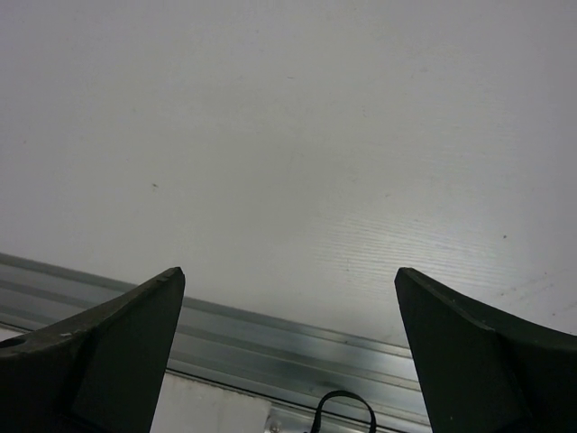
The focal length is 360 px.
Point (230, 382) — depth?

Looks like 14.3 inches.

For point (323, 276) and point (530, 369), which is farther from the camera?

Probably point (323, 276).

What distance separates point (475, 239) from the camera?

It's 13.7 inches away.

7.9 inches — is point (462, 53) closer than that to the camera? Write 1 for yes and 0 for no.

0

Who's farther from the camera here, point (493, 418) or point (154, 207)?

Point (154, 207) is the farther one.

